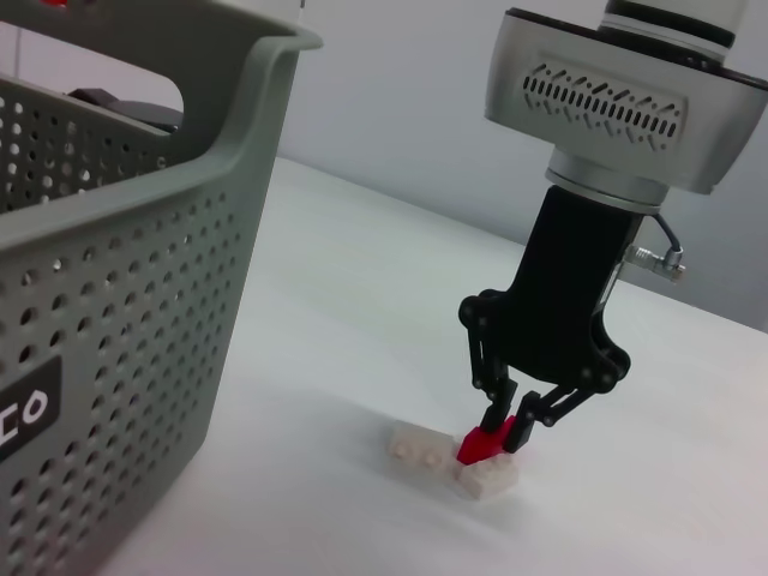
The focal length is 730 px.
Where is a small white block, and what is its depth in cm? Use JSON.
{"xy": [486, 479], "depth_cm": 37.0}
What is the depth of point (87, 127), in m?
0.346
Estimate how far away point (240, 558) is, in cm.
29.5
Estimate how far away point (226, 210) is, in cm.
25.6
